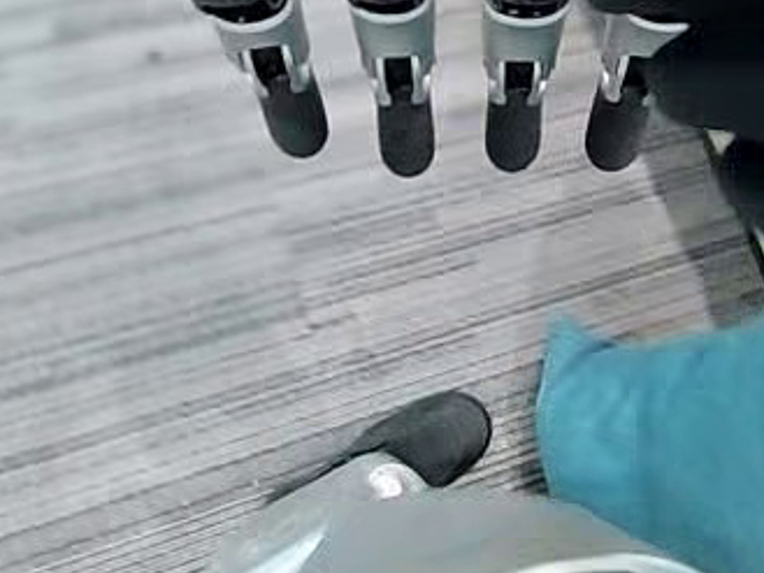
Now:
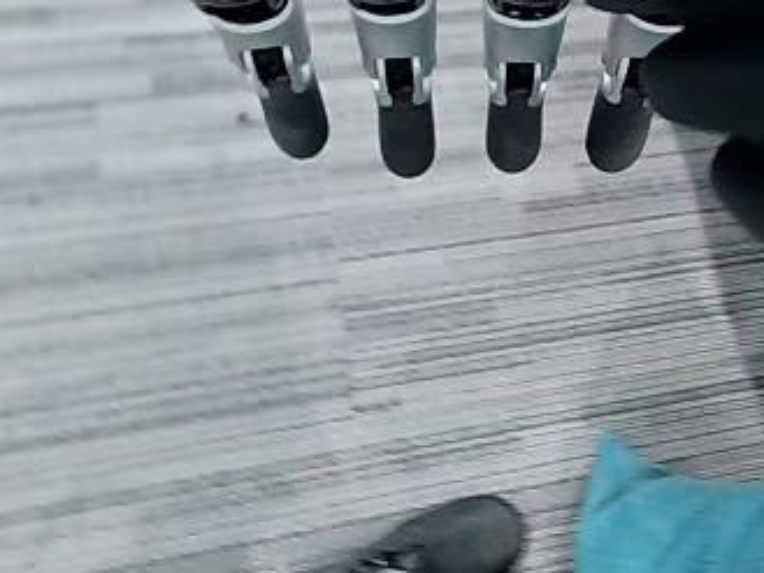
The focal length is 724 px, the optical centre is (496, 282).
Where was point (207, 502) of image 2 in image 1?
[175, 432]
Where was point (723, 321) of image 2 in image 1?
[654, 201]
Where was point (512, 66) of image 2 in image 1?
on the gripper
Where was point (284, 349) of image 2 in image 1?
[230, 278]
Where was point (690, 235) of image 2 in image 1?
hidden
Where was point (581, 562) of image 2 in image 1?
[542, 433]
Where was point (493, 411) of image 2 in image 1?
[445, 312]
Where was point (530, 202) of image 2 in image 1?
[456, 110]
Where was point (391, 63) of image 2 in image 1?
on the gripper
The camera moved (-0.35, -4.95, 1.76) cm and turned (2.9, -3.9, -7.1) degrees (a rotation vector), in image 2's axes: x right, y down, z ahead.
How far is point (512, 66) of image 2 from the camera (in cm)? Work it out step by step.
Match in image 1: it moves with the camera, so can't triangulate
Depth ≈ 16.4 cm
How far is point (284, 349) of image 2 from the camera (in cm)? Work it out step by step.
Match in image 1: (230, 278)
Lens distortion: small
Corrected for the turn = (230, 278) rotated by (-2.9, 3.9, 7.1) degrees = (285, 285)
Disparity in y = 285 - 349 = -64 px
Pixels from centre = 285 - 282 = 3 px
Depth = (focal length × move down - pixels from centre × move ahead) / disparity = (724 × (-4.95) - 3 × 1.76) / (-64) = (-3583.8 - 5.28) / (-64) = -3589.08 / (-64) = 56.1 cm
